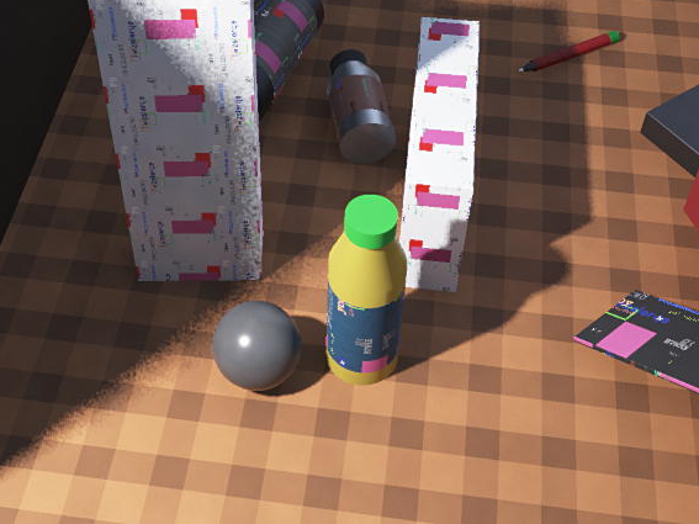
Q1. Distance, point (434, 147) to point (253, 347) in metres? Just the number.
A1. 0.172

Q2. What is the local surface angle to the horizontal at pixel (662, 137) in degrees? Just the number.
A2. 90

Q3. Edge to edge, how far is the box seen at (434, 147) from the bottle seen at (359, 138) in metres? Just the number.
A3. 0.010

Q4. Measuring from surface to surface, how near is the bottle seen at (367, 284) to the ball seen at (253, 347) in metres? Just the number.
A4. 0.017

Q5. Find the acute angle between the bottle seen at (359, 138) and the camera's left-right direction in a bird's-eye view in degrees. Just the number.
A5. 81

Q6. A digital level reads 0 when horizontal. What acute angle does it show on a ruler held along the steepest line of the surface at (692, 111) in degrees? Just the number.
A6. 0

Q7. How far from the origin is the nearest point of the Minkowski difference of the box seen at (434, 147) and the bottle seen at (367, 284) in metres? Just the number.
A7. 0.038

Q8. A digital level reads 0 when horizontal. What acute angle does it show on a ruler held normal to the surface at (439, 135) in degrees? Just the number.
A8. 90

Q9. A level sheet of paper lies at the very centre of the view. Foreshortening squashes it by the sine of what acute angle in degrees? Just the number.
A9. 52

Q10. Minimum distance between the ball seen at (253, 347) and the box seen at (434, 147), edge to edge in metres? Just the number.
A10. 0.088

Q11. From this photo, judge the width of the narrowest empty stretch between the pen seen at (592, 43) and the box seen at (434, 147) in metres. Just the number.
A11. 0.079

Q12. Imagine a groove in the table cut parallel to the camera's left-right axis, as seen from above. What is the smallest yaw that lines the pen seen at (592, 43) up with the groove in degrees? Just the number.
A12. 28

